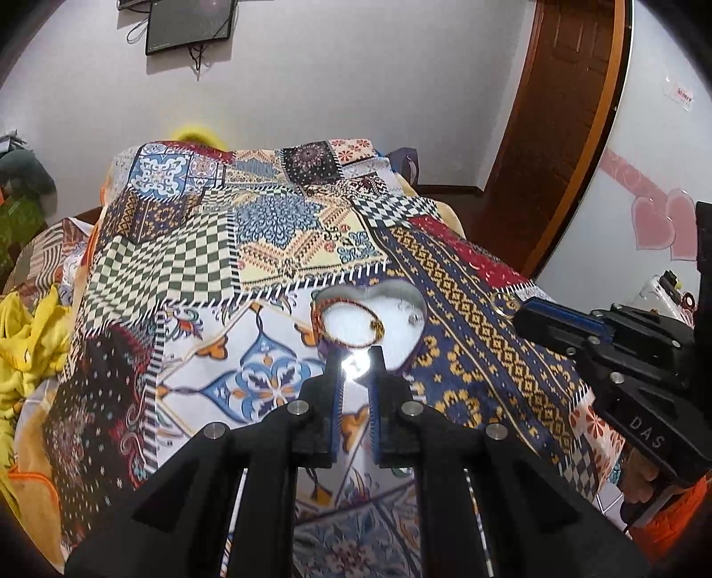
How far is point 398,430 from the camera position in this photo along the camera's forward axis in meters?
0.07

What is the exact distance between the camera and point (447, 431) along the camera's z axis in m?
0.07

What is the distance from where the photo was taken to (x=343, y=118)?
1294mm

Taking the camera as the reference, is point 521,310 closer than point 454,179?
Yes

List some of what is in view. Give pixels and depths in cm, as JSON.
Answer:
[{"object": "brown wooden door", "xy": [560, 111], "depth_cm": 113.2}]

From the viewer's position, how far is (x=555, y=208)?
140.0cm

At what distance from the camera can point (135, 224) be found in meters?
0.34

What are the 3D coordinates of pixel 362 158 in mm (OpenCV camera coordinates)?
(13, -344, 679)

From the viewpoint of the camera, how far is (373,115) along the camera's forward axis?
1342 mm

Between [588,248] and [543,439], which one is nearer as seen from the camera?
[543,439]

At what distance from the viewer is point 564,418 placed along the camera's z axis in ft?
0.59

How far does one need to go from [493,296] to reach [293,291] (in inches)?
8.80

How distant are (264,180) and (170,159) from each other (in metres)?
0.23

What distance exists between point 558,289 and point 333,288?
122.1cm

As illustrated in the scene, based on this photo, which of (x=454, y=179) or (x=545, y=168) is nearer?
(x=545, y=168)

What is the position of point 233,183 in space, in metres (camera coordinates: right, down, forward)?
(-0.262, -0.218, 0.508)

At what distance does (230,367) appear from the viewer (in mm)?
197

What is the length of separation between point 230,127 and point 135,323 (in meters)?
1.26
